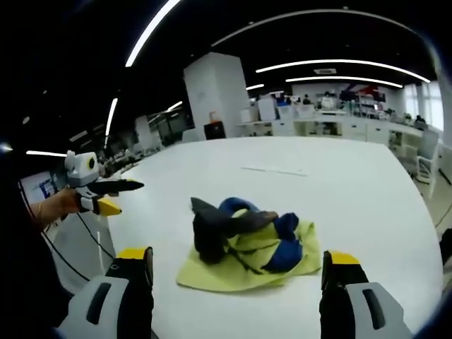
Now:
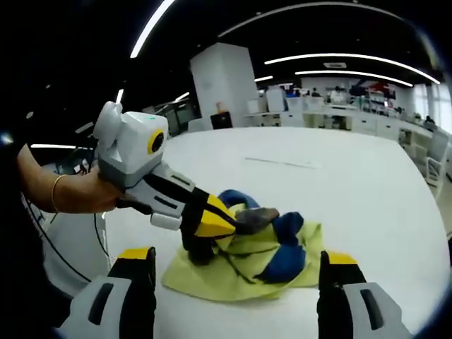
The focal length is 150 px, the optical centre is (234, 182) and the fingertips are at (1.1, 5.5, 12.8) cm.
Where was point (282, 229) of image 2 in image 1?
[282, 227]
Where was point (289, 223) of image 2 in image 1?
[287, 222]
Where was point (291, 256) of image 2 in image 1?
[290, 249]
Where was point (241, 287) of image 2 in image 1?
[250, 278]
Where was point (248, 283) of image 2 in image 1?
[256, 274]
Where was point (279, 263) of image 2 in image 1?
[281, 255]
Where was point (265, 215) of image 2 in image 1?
[266, 216]
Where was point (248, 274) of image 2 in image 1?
[256, 266]
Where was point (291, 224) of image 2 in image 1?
[288, 223]
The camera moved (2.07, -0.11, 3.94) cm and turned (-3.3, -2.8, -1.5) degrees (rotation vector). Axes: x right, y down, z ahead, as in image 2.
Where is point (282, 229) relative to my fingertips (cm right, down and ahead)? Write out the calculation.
In image 1: (282, 227)
Lens distortion: too large to triangulate
Estimated depth ~ 18.1 cm
Right of the camera ~ 6.3 cm
Down from the camera ~ 6.1 cm
From the fingertips = (right, down, depth) - fingertips = (6.3, 6.1, 18.1) - (1.1, 5.5, 12.8) = (5.2, 0.6, 5.3) cm
Would closing now pinch that exact spot? no
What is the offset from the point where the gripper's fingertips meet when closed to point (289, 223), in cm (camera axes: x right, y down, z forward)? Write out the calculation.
In image 1: (287, 222)
Lens distortion: small
With the camera's turn undone = (287, 222) rotated by (3.3, 2.8, 1.5) degrees = (294, 215)
Disparity in y = 215 - 223 = -8 px, too small to triangulate
Estimated depth ~ 17.9 cm
Right of the camera ~ 7.1 cm
Down from the camera ~ 5.3 cm
From the fingertips = (right, down, depth) - fingertips = (7.1, 5.3, 17.9) - (1.1, 5.5, 12.8) = (6.0, -0.2, 5.1) cm
Would closing now pinch that exact spot? no
